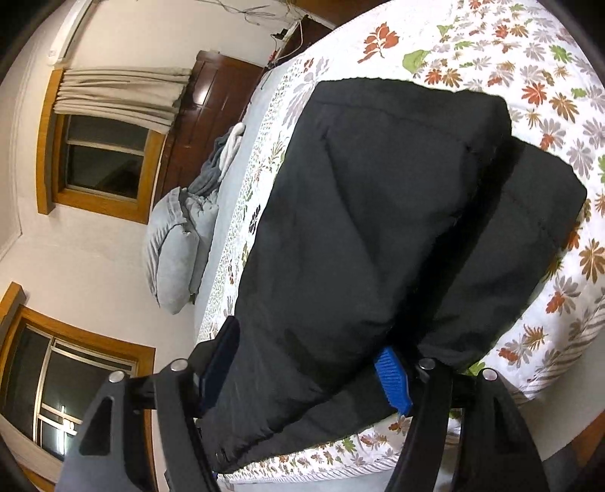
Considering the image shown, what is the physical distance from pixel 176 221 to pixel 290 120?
1.099 metres

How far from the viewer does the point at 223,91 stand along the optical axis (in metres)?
1.400

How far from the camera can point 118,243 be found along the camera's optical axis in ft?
6.545

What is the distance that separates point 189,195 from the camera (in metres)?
1.463

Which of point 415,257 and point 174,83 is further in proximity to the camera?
point 174,83

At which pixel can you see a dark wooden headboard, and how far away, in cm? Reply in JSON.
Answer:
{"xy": [204, 114], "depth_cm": 149.0}

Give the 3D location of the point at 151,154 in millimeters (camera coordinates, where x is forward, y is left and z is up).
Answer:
(1643, 1381, 945)

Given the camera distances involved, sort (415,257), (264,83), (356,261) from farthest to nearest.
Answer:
(264,83) > (356,261) > (415,257)

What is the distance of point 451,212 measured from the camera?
63 mm

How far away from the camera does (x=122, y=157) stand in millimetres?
1617

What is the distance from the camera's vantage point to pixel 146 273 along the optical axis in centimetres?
136.6

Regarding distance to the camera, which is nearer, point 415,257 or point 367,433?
point 415,257

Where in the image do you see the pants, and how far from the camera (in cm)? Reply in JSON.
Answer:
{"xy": [378, 212], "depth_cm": 8.7}

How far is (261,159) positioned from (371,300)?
50.4 cm

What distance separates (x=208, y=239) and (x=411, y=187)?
1.370 m

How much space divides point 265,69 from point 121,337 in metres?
2.566

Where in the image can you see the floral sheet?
(529, 76)

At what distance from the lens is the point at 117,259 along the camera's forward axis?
207.1 cm

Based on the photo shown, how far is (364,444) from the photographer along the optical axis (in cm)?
10.7

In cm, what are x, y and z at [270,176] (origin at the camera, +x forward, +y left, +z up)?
(39.8, 5.6, 14.6)
